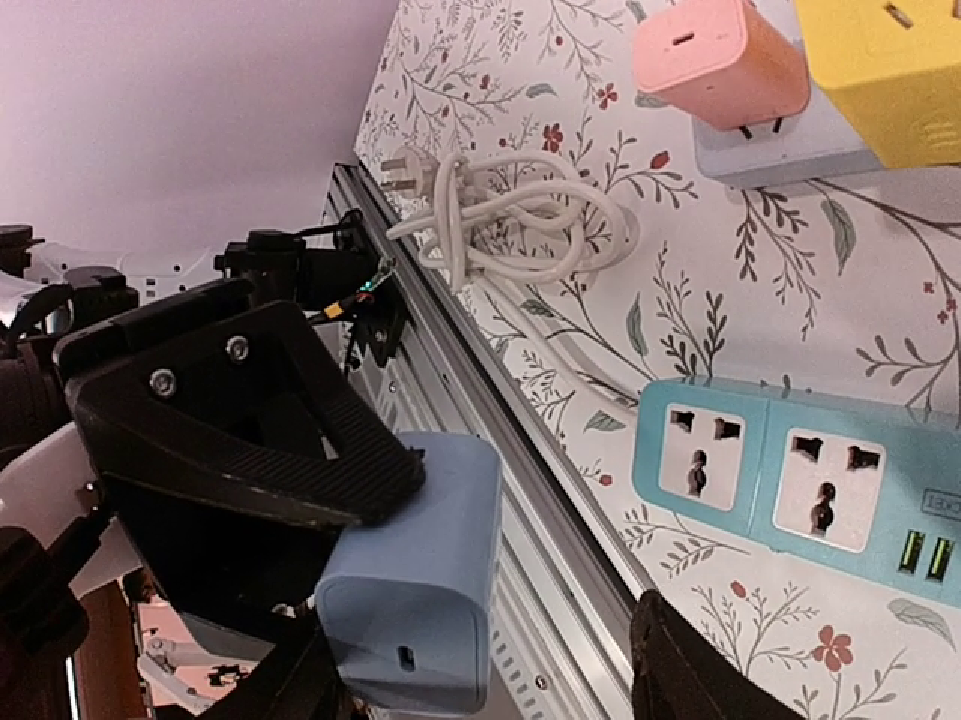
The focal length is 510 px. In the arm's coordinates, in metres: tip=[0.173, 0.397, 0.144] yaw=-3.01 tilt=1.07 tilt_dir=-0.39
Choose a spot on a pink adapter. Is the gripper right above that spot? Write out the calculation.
Pink adapter: at (709, 56)
Where the gripper would land: (488, 620)
Offset right in the image ≈ 0.020 m
Offset up in the image ≈ 0.134 m
Image right, in the arm's axes = (cos(yaw), sin(yaw)) = (cos(-3.01), sin(-3.01)) = (-0.991, -0.131)
Image up, in the arm's axes = (-sin(yaw), cos(yaw)) = (0.131, -0.991)
Move = offset right × image right + offset up × image up = 0.020 × (-0.991, -0.131) + 0.134 × (0.131, -0.991) = (-0.002, -0.135) m
New position = tip + move = (0.173, 0.397) + (-0.002, -0.135) = (0.171, 0.262) m
Distance to move = √((-0.002)² + (-0.135)²) = 0.135 m
Lined up (within 0.02 m)? 0.135 ≥ 0.02, so no
